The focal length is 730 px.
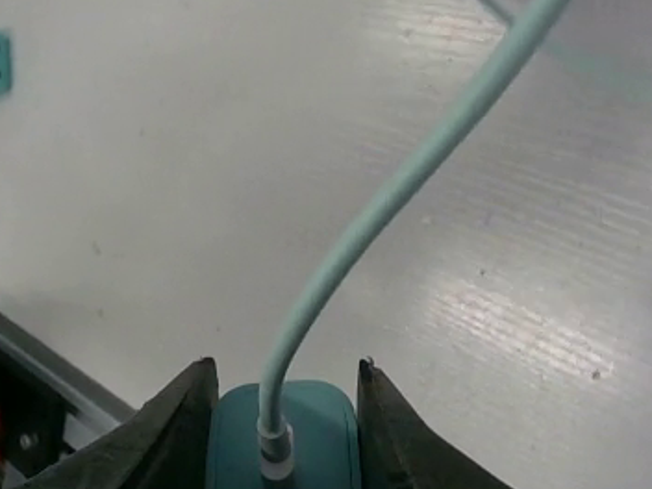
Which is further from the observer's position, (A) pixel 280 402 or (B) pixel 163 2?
(B) pixel 163 2

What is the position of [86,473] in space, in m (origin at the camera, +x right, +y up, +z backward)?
(-0.029, -0.028, -0.087)

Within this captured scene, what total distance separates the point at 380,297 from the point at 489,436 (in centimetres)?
7.8

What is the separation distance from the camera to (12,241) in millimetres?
521

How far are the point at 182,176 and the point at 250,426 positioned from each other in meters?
0.295

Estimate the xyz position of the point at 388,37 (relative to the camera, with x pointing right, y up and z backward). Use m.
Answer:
(0.027, 0.091, -0.328)

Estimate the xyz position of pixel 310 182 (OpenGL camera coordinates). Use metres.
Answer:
(-0.008, 0.030, -0.357)

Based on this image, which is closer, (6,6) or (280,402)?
(280,402)

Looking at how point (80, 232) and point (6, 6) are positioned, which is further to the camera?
point (6, 6)

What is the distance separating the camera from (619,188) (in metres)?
0.271

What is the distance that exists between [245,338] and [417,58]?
0.167 metres

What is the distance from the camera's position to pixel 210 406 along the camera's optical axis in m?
0.114

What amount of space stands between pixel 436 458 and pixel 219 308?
0.312m

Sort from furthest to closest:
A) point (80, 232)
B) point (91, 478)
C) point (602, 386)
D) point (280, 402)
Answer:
point (80, 232) > point (602, 386) > point (280, 402) > point (91, 478)

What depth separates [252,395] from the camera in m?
0.136

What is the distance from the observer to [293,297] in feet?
1.198

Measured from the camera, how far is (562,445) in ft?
0.936

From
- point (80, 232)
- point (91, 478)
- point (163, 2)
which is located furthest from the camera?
point (80, 232)

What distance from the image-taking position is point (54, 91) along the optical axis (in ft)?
1.582

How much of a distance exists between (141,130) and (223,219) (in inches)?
3.33

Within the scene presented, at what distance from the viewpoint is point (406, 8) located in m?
0.323

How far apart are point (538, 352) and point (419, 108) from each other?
0.115 m

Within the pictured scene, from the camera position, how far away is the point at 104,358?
461 millimetres
